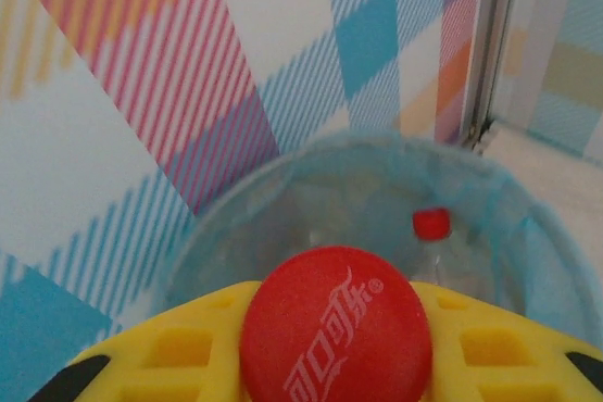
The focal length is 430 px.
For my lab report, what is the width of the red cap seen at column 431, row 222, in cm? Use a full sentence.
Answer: The estimated width of the red cap seen at column 431, row 222 is 3.0cm.
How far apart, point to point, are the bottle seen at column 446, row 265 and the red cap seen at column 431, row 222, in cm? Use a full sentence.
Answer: The 3D distance between the bottle seen at column 446, row 265 and the red cap seen at column 431, row 222 comes to 4.6cm.
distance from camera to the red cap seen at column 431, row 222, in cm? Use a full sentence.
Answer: The distance from the camera to the red cap seen at column 431, row 222 is 34.2cm.
